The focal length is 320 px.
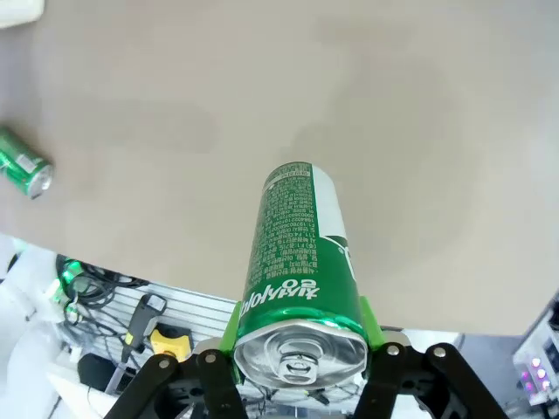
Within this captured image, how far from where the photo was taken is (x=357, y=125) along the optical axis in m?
0.285

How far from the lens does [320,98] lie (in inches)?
11.00

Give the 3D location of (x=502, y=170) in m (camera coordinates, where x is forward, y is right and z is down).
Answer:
(0.274, 0.246, -0.052)

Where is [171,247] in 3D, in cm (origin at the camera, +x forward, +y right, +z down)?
(39.8, -13.0, 3.6)

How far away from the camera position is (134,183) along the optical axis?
14.18 inches

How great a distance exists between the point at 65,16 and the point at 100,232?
0.299m

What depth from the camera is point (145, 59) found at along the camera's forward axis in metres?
0.283

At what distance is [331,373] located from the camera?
0.102 m

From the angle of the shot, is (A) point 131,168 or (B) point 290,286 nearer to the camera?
(B) point 290,286

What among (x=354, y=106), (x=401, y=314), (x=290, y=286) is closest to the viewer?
(x=290, y=286)

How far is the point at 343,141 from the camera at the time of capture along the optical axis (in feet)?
0.971

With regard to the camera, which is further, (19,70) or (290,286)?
(19,70)

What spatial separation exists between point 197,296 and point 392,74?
43.0 cm

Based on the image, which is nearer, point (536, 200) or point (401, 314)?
point (536, 200)

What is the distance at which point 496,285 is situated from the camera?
0.343 meters

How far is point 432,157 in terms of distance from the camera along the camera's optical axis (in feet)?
0.937

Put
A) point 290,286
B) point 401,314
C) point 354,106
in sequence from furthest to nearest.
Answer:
point 401,314, point 354,106, point 290,286

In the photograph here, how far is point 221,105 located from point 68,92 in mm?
204

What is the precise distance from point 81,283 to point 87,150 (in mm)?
283

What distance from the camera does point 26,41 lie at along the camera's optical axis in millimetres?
279

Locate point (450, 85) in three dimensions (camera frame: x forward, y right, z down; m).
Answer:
(0.248, 0.167, -0.126)

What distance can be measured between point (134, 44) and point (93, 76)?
0.224ft

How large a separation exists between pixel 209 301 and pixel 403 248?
32.2 centimetres
